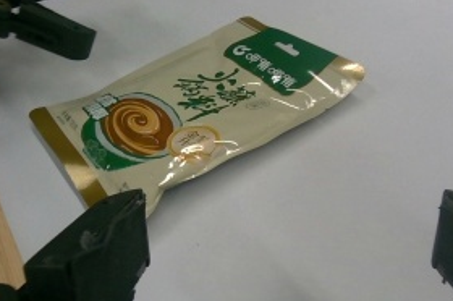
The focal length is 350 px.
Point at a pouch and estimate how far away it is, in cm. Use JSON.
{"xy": [185, 115], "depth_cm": 21.3}
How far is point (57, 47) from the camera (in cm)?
21.2
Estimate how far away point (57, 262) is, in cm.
6.1
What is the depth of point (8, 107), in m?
0.245
